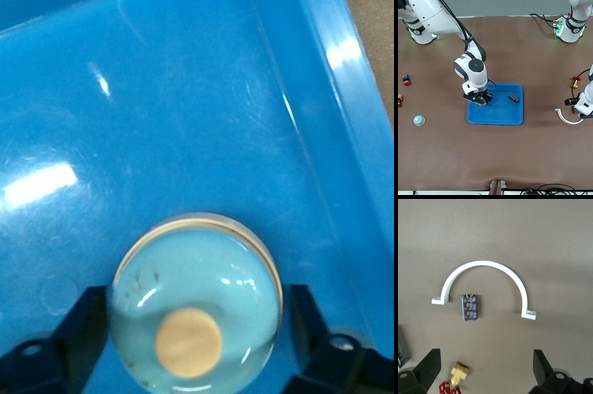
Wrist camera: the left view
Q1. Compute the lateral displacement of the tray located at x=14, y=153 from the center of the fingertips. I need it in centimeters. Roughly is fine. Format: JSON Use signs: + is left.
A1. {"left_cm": 7}

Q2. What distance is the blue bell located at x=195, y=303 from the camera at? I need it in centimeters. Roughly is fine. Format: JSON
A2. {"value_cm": 11}

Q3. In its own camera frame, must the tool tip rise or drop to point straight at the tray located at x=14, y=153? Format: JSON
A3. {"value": "up"}

